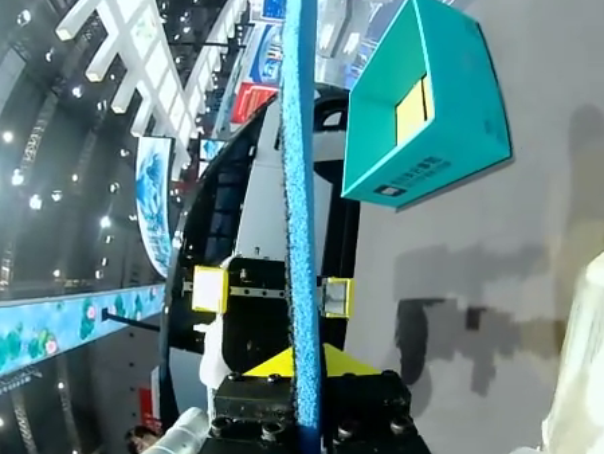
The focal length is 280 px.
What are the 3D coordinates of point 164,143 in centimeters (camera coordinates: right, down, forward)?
(-327.1, -202.7, 602.9)

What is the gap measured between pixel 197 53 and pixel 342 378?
8243 mm

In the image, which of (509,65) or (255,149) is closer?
(509,65)

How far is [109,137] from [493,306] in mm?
6762

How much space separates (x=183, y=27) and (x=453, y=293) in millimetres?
8311

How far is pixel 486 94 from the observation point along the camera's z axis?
0.31 meters

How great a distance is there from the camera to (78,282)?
4.56 metres

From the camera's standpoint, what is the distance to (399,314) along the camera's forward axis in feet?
1.83

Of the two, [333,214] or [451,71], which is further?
[333,214]

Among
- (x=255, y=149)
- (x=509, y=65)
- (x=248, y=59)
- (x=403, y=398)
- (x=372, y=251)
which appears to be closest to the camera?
(x=403, y=398)

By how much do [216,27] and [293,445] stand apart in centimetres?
848.2

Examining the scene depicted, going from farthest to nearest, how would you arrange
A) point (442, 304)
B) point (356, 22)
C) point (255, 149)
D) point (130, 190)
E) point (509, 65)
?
point (130, 190)
point (356, 22)
point (255, 149)
point (442, 304)
point (509, 65)

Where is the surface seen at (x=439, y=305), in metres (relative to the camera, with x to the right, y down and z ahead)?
(0.231, 0.130, 0.426)

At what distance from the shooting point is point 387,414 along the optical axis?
0.224 ft

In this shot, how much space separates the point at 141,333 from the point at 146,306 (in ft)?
2.56

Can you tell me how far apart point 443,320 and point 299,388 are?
42.1cm

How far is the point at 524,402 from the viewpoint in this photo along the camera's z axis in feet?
0.66

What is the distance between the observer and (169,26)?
5.33 m

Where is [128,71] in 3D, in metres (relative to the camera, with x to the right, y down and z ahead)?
(-3.936, -3.559, 4.864)

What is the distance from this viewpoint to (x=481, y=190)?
1.203 feet

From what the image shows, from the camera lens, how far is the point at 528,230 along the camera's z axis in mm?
266

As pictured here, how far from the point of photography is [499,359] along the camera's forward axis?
0.869 feet

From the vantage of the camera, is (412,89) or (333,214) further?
(333,214)
